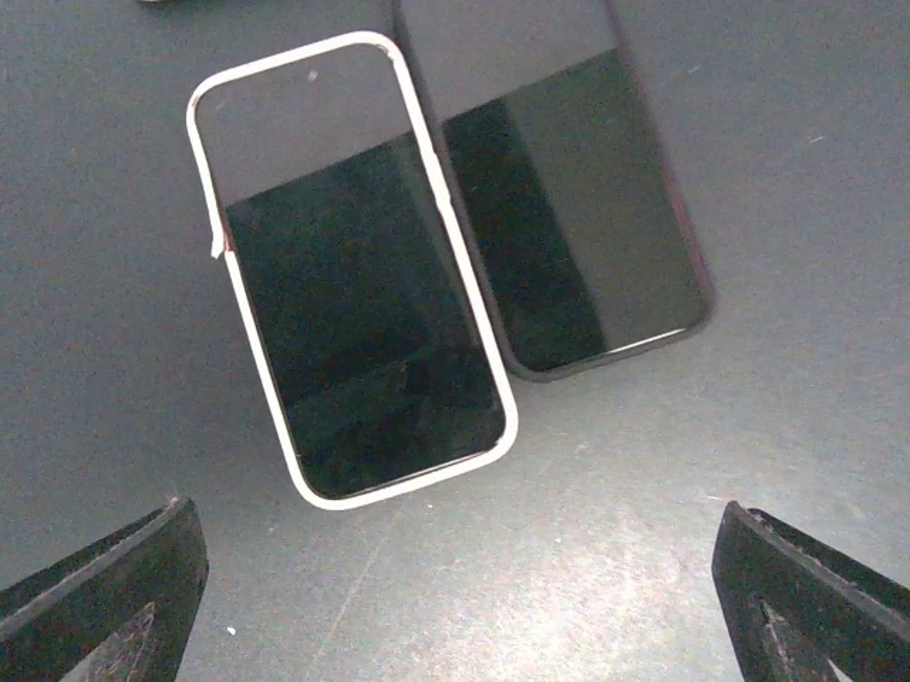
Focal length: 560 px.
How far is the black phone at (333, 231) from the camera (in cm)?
19.0
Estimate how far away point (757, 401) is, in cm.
19.4
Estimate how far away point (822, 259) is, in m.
0.199
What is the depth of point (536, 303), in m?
0.194
